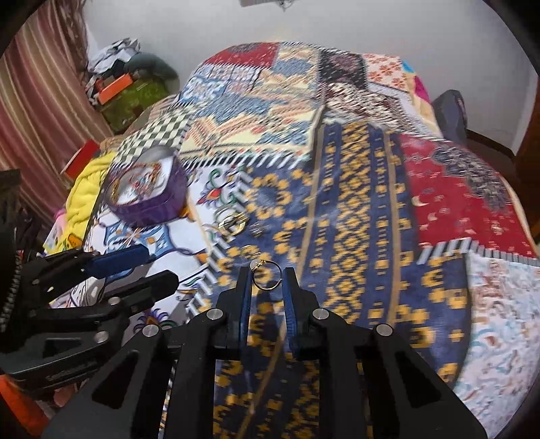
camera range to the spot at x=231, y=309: 8 cm.
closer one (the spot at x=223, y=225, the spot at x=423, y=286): The spot at x=423, y=286.
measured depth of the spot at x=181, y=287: 15 cm.
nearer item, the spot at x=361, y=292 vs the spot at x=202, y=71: The spot at x=361, y=292.
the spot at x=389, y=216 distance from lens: 14 cm.
